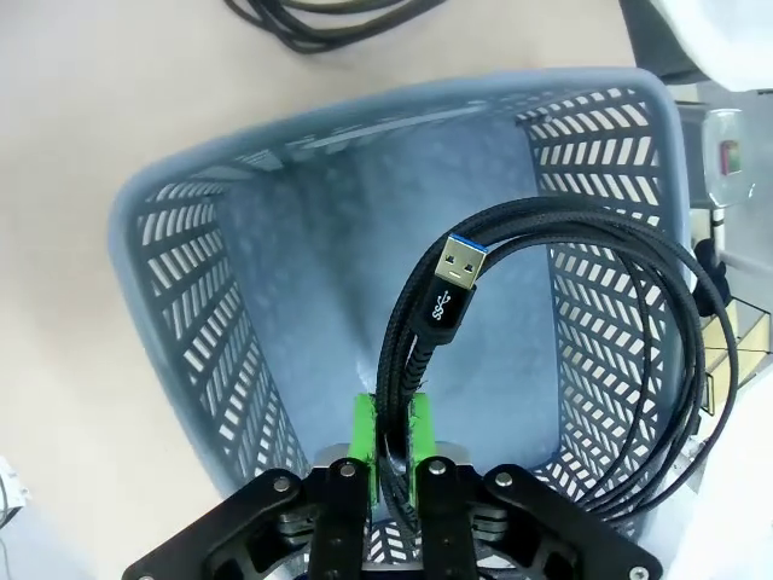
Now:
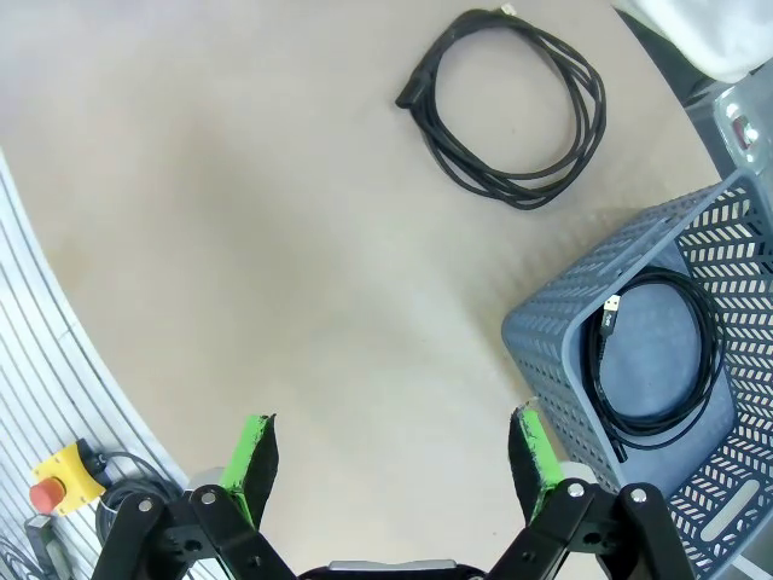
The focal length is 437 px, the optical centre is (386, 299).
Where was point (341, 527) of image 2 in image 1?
[21, 377]
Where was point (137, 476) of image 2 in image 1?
out of view
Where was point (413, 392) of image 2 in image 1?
[99, 244]
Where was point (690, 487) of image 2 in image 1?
hidden
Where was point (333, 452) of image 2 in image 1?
[19, 289]
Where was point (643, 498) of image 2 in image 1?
on the gripper
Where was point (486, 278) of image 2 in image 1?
[217, 127]
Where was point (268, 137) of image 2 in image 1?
out of view
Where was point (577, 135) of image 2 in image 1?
out of view
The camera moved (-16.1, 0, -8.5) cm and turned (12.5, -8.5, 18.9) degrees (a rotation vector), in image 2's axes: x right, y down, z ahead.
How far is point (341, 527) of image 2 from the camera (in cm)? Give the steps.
Match in image 1: (21, 377)
Lens distortion: too large to triangulate
Depth ≈ 34.1 cm
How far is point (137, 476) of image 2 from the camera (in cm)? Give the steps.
Match in image 1: out of view, so can't triangulate
Depth ≈ 45.4 cm
